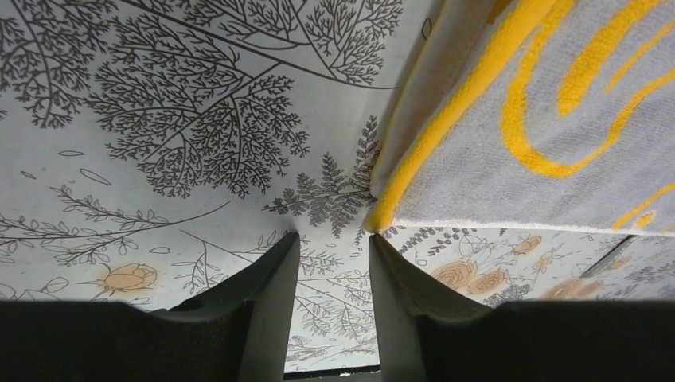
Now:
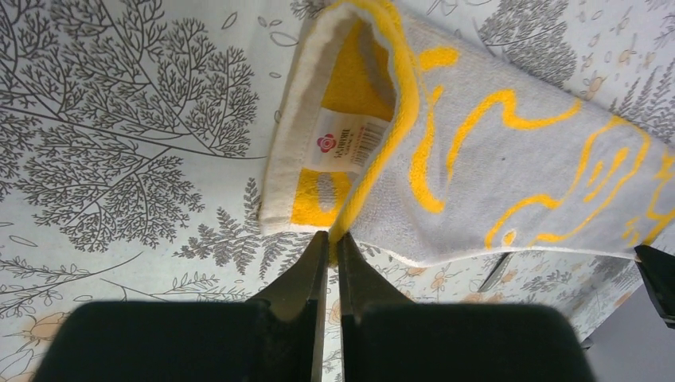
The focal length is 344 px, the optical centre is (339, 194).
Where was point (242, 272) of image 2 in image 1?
[337, 235]
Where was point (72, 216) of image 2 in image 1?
[151, 150]
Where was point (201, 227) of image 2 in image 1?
[301, 176]
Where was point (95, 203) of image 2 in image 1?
[179, 134]
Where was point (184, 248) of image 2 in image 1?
[277, 201]
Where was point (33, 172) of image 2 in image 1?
[107, 84]
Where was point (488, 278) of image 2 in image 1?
[596, 263]
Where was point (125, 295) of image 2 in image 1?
[205, 251]
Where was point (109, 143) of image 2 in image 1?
[203, 49]
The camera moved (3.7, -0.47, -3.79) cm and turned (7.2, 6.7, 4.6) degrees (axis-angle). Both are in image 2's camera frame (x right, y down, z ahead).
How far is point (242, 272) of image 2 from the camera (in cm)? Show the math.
In image 1: (337, 235)
Lens distortion: small
With the camera's turn undone = (337, 235) rotated by (-7.2, -6.7, -4.6) degrees = (301, 282)
Shift in x = 301 - 242 = 59 px
Pixels from centre = 301 - 339 = -38 px
Depth = (focal length × move right - pixels from centre × move ahead) / shift = (344 × 3.7 - (-38) × (-3.79)) / 59 = (1272.8 - 144.02) / 59 = 1128.78 / 59 = 19.1 cm
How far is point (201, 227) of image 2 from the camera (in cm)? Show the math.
In image 1: (301, 176)
Lens distortion: small
With the camera's turn undone = (301, 176) rotated by (-7.2, -6.7, -4.6) degrees = (260, 224)
Shift in x = 260 - 201 = 59 px
Pixels from centre = 260 - 339 = -79 px
Depth = (focal length × move right - pixels from centre × move ahead) / shift = (344 × 3.7 - (-79) × (-3.79)) / 59 = (1272.8 - 299.41) / 59 = 973.39 / 59 = 16.5 cm
